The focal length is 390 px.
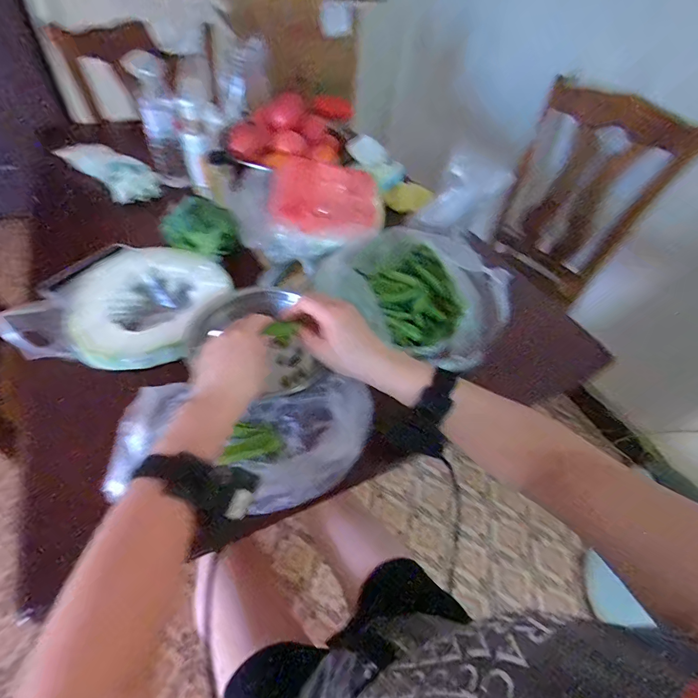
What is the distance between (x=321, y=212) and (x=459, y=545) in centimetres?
98.6

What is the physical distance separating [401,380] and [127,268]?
466 mm

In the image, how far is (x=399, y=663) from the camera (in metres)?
0.36

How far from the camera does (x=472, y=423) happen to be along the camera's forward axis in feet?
1.39

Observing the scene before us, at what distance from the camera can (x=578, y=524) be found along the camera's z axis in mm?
389

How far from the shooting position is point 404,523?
3.771 ft

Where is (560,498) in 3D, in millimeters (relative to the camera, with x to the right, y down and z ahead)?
(214, 151, 395)

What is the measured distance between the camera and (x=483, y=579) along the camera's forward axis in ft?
3.49

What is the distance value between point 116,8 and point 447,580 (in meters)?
2.43

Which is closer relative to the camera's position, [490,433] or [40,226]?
[490,433]

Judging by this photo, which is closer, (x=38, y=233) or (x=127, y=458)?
(x=127, y=458)

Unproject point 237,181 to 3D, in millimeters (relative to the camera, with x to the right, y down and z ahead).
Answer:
(-217, -326, 763)

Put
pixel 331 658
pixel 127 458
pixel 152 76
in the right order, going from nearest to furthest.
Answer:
pixel 127 458 < pixel 331 658 < pixel 152 76

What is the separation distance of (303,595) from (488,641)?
849 mm

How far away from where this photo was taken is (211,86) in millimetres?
1229

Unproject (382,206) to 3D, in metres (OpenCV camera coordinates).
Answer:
(0.061, -0.261, 0.719)

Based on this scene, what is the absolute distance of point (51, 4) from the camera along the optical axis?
5.010 ft

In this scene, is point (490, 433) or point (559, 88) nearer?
point (490, 433)

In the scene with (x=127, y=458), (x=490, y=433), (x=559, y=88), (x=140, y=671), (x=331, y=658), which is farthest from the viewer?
(x=559, y=88)

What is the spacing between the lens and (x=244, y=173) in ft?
2.48

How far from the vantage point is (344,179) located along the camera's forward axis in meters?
0.67

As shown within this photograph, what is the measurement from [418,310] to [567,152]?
3.175 ft

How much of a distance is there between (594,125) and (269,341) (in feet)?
3.86
